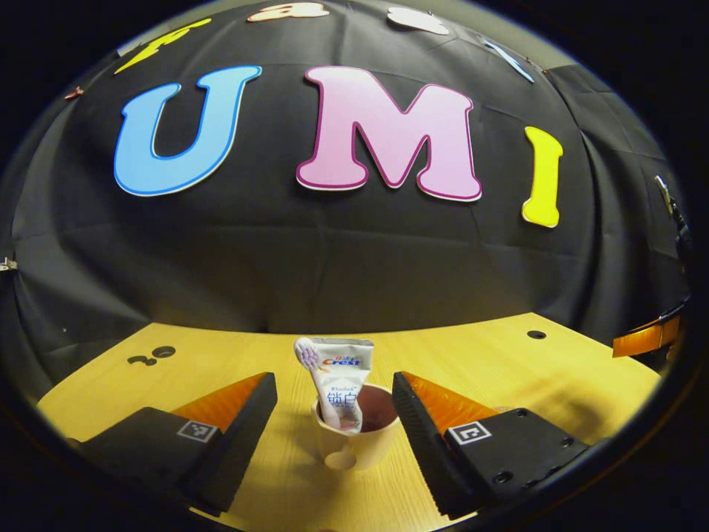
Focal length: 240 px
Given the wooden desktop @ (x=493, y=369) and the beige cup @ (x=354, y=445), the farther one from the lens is the wooden desktop.
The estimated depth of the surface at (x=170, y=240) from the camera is 14.0 in.
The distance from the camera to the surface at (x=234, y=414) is 3.1 in.
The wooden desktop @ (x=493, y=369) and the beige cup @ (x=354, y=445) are 12.7 in apart.
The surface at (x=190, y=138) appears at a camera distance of 11.3 in.
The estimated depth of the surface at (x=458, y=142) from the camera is 14.9 in.
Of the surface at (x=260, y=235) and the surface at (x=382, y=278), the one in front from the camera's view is the surface at (x=260, y=235).
